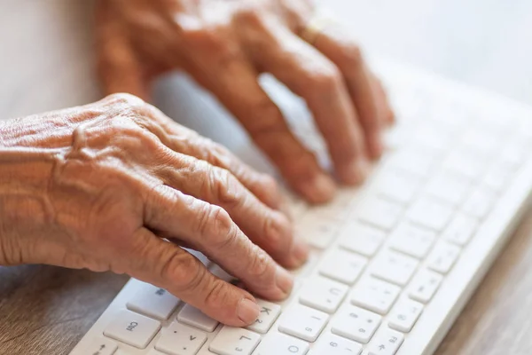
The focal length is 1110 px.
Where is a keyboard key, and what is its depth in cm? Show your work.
Position in the image: (132, 328)
Endpoints: (106, 327), (158, 331)
Size in pixels = sqrt((158 - 106)^2 + (331 - 327)^2) = 52 px
Actual size: about 1.7 cm
Depth = focal length * actual size / size in pixels = 1110 * 1.7 / 52 = 36.3 cm
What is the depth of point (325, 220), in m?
0.420
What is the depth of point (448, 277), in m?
0.392
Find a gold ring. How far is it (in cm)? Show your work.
Position in the image: (316, 27)
Endpoints: (304, 40), (327, 14)
Size in pixels = sqrt((327 - 304)^2 + (40 - 14)^2) = 35 px
Actual size: about 1.5 cm
Depth = focal length * actual size / size in pixels = 1110 * 1.5 / 35 = 47.6 cm
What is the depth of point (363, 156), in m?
0.450
